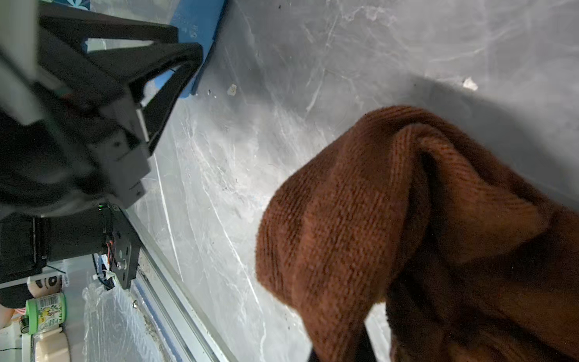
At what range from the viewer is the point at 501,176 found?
0.282 feet

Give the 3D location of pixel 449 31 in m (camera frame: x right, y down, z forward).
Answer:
(0.070, -0.061, 0.103)

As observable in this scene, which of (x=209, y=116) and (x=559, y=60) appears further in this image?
(x=209, y=116)

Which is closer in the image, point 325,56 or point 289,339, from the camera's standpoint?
point 325,56

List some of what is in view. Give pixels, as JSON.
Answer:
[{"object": "brown cloth", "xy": [454, 235]}]

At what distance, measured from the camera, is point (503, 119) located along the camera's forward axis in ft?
0.296

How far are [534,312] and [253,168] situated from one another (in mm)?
174

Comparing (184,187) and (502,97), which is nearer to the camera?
(502,97)

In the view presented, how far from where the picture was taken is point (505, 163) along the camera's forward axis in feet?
0.294

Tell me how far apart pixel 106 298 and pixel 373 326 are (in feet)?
1.610

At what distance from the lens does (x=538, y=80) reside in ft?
0.268

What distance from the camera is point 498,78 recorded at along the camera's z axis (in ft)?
0.298

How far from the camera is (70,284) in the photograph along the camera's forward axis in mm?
678

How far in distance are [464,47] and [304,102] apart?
92mm

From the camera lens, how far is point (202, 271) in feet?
0.873

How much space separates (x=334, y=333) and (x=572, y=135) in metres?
0.101

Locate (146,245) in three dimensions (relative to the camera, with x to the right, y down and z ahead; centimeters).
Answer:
(-17.3, 7.4, 36.7)

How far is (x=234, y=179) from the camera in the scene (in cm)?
22.3
